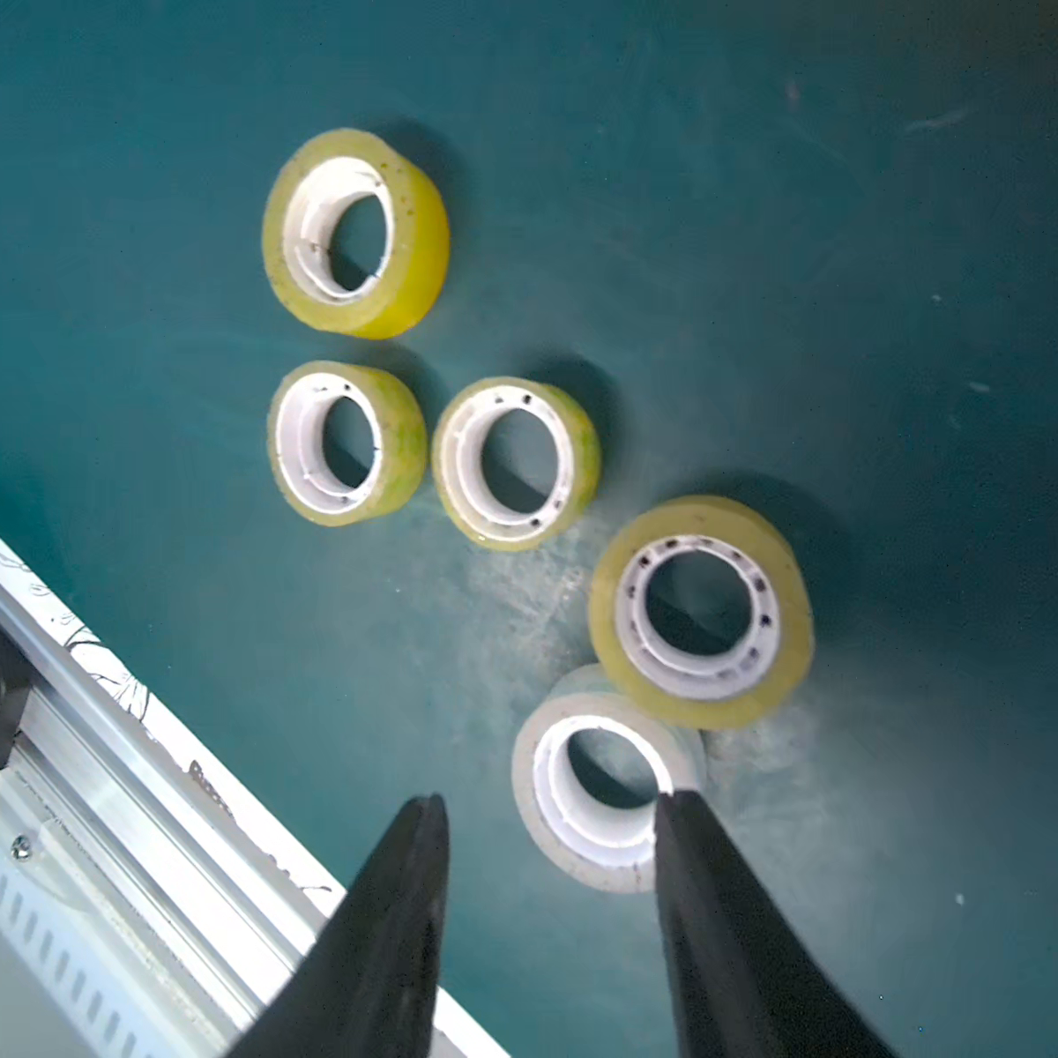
(1) Does moving the yellowish roll located at (323, 383) to the image centre require increasing its x-coordinate?
Solution: Yes.
(2) If you scatter-plot the objects' pixel coordinates on matplotlib's default y-up axes without inverting them, which of the yellowish roll located at (323, 383) or the tape roll located at (346, 167) is plotted lower?
Solution: The tape roll.
(3) If the gripper ignored the item closer to the image's bottom edge, which of the tape roll located at (346, 167) or the yellowish roll located at (323, 383) would it pick?
Solution: The tape roll.
